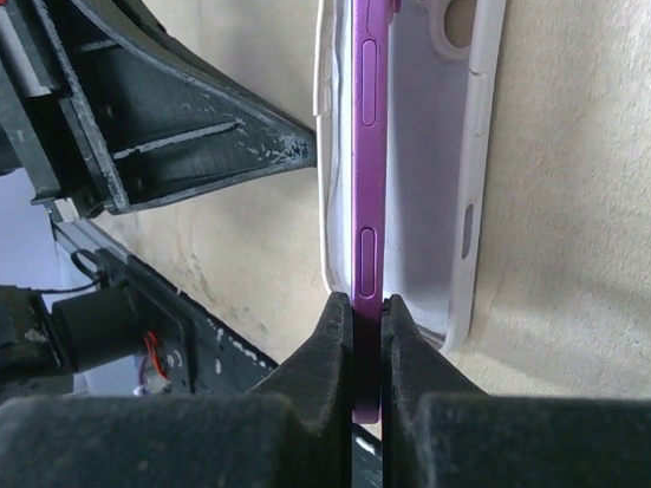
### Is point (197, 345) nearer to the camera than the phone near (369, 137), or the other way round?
The phone near (369, 137) is nearer the lens.

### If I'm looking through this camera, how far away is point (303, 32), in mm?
Close to 221mm.

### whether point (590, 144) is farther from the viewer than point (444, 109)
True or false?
false

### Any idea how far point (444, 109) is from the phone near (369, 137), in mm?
It comes to 72mm.

